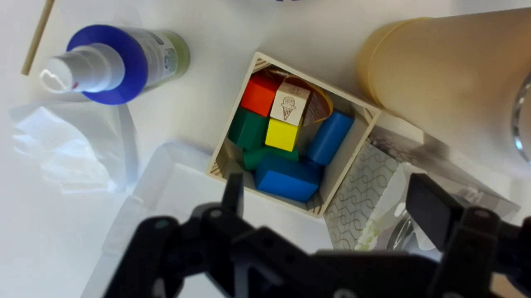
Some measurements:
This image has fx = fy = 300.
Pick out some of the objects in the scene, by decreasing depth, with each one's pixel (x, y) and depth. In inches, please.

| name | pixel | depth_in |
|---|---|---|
| white plastic tray | [174, 181] | 13.5 |
| wooden box | [226, 159] | 13.1 |
| green block | [252, 159] | 13.0 |
| blue block | [330, 135] | 12.9 |
| crumpled white tissue | [78, 147] | 12.2 |
| green block | [247, 129] | 12.1 |
| yellow block | [280, 134] | 12.1 |
| blue block | [274, 175] | 12.0 |
| red block | [258, 97] | 11.6 |
| ice cream print block | [289, 104] | 11.5 |
| patterned cardboard box | [367, 211] | 11.4 |
| beige cylindrical container | [464, 80] | 7.0 |
| blue spray bottle | [108, 64] | 6.7 |

